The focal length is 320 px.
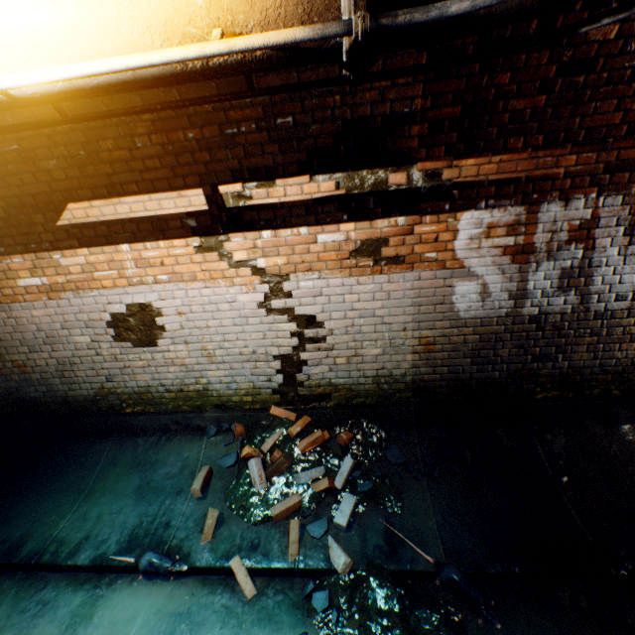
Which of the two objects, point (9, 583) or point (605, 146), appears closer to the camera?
point (605, 146)

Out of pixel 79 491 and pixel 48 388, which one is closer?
pixel 79 491

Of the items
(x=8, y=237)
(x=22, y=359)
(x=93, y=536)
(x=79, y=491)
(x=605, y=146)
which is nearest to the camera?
(x=605, y=146)

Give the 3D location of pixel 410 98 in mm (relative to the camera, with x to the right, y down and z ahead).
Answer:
(721, -1700, 2467)

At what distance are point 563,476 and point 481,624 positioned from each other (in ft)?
5.50

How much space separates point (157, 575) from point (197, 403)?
1.69 m

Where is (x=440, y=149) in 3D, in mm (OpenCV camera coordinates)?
(1042, -1431, 2701)

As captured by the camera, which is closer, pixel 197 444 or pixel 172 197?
pixel 172 197

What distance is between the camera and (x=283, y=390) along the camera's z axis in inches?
151

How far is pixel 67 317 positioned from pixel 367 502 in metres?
3.92

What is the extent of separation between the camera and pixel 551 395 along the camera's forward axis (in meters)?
3.59

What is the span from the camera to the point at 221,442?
151 inches

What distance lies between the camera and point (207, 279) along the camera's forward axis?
134 inches

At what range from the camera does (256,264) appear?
10.8ft

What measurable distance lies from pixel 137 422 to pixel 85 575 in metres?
1.54

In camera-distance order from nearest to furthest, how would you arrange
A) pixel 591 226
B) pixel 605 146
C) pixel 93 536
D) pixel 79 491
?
pixel 605 146, pixel 591 226, pixel 93 536, pixel 79 491

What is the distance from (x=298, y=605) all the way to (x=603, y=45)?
4.74m

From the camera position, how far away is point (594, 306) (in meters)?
3.20

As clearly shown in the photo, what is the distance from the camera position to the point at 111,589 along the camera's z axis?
2.80 meters

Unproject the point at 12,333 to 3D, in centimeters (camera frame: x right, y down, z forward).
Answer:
(-370, 20, 385)

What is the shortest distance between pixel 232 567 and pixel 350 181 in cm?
352

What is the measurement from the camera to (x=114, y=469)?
3771 millimetres

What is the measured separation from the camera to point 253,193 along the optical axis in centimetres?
296
